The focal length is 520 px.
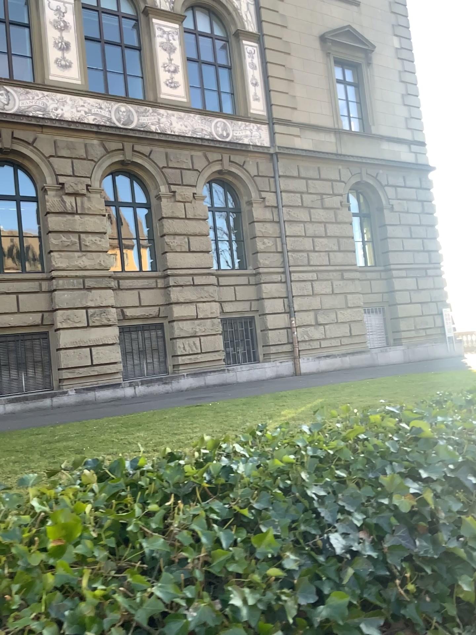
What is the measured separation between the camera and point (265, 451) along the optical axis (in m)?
1.55

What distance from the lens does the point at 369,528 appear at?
1.23m

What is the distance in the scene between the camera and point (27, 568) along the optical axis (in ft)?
3.35

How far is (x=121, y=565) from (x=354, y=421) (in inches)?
38.4

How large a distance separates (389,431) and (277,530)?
2.12 ft

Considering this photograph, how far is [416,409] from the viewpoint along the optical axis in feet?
6.47

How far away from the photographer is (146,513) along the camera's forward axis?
1243mm

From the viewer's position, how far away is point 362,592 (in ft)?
3.52

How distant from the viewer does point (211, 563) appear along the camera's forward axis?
1085 millimetres

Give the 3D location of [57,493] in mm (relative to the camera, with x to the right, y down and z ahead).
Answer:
(-433, 440, 1262)

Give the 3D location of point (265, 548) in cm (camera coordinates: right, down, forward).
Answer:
(6, 50, 110)

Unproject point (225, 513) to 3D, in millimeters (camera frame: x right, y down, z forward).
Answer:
(-26, 475, 1229)

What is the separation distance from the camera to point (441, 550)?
47.5 inches

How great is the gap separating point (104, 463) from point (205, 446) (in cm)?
30

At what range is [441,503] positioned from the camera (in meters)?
1.32
